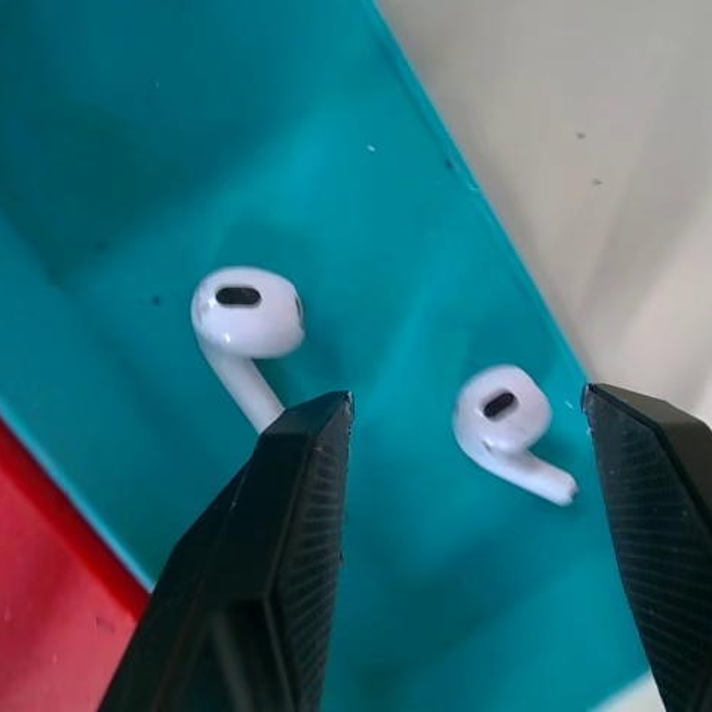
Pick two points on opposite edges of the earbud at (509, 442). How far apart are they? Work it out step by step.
Real size ≈ 2.6 cm
Opposite edges: (485, 369), (525, 489)
Size in pixels = √((525 - 485)² + (489 - 369)²) = 126 px
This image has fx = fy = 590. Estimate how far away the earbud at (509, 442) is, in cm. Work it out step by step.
Depth = focal length · real size / size in pixels = 590 · 2.6 / 126 = 12.2 cm
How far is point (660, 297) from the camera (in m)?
0.128
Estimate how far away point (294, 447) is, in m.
0.075
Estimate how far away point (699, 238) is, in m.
0.128
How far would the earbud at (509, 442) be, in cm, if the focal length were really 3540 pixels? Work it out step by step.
Depth = focal length · real size / size in pixels = 3540 · 2.6 / 126 = 73.0 cm
